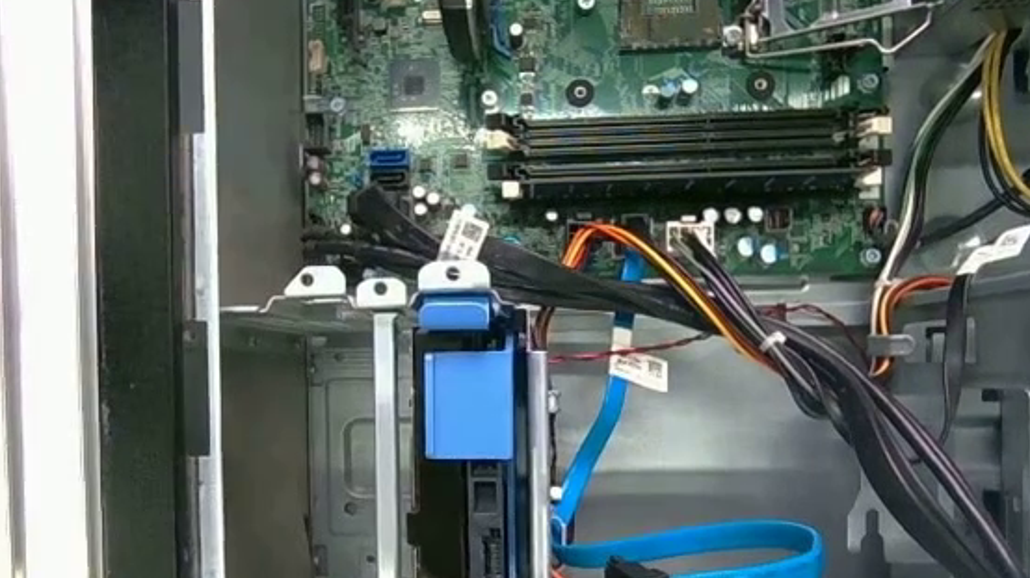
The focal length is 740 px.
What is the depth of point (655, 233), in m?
0.304
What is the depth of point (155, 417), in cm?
16.9
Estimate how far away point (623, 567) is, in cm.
17.5
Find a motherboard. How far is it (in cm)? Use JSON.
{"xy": [541, 75], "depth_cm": 31.7}
